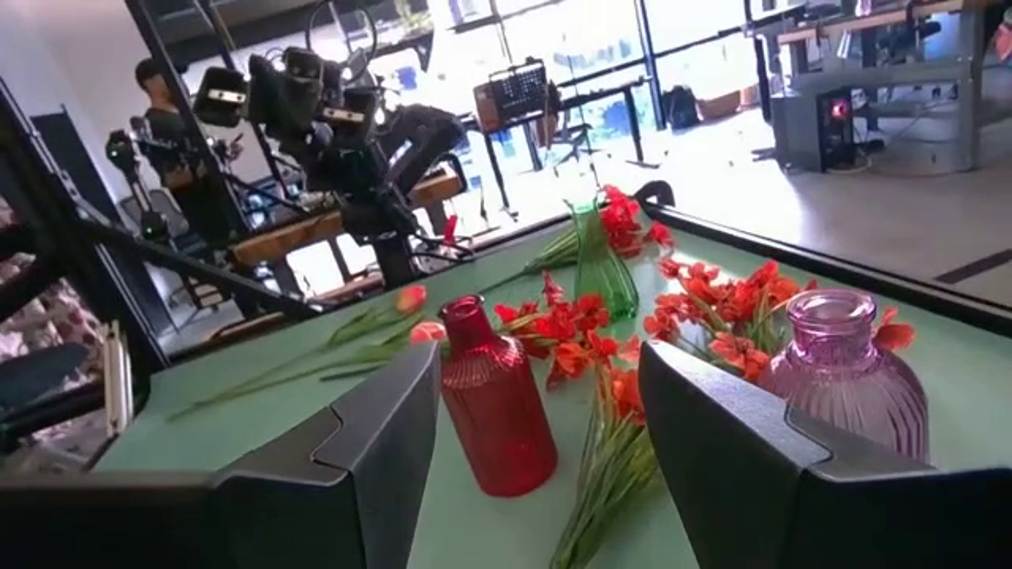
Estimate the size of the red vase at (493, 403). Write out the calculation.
Real size: about 12.7 cm
Edges: (461, 297), (521, 494)
Size in the image = sqrt((521 - 461)^2 + (494 - 297)^2) = 206 px
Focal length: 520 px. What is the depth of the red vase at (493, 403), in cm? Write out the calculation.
Distance from the camera = focal length * real size / size in the image = 520 * 12.7 / 206 = 32.1 cm
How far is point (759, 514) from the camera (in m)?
0.07
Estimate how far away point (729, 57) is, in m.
3.80
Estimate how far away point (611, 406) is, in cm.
32.8
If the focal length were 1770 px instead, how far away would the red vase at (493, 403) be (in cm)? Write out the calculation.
Distance from the camera = focal length * real size / size in the image = 1770 * 12.7 / 206 = 109.1 cm
